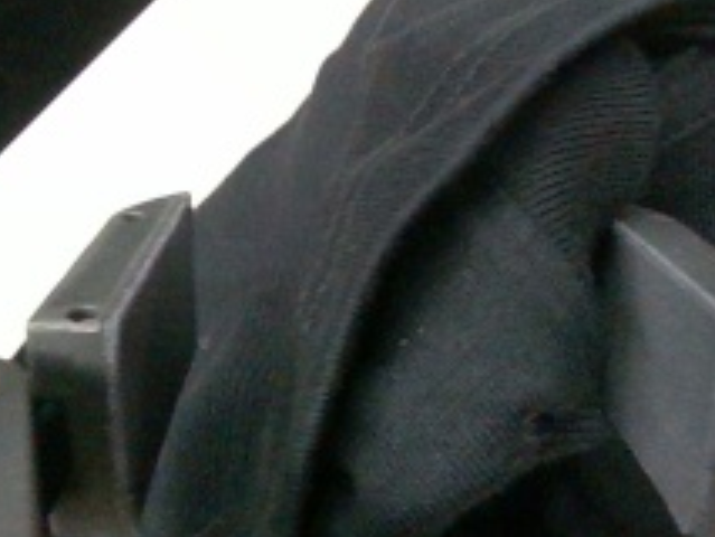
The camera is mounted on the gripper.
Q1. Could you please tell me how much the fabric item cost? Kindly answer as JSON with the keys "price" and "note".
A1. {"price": null, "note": "The price can't be told from the photo."}

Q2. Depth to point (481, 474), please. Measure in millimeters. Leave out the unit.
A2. 75

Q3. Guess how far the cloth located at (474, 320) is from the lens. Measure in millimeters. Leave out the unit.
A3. 80

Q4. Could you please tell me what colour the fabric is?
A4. The fabric is a very dark colour, close to black.

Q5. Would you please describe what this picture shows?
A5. The picture shows a close-up of a crumpled piece of dark fabric with visible stitching and ribbed texture between two dark gripper fingers, with a bright white surface behind it.

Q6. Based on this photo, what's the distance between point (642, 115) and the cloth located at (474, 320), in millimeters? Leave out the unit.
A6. 32

